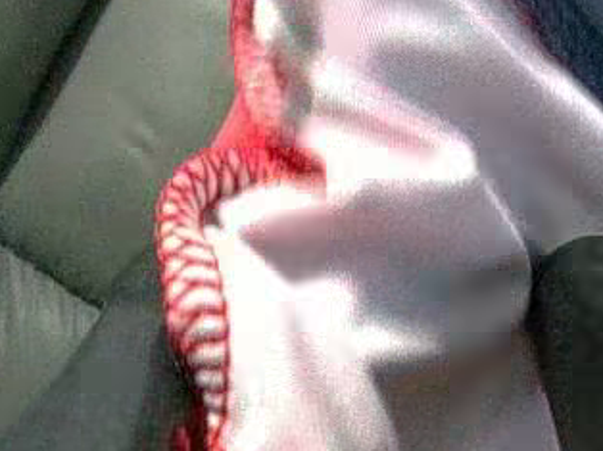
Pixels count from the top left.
Question: What distance separates pixel (379, 121) from the camera, in centimetres?
Answer: 8 centimetres

Question: how far between pixel (379, 121) and pixel (592, 306)
(Unit: centimetres)
Answer: 3 centimetres

Question: Would you say pixel (239, 436) or pixel (354, 119) is farther from the camera?
Answer: pixel (354, 119)

Question: Which is more close to camera, pixel (467, 106) or pixel (150, 402)?
Answer: pixel (150, 402)

Question: What's the z-distance of pixel (469, 254) from the camera, in centimetres?
Answer: 9 centimetres

Question: How far away from the viewer does pixel (592, 306) sit, in centimetres?
Answer: 8 centimetres

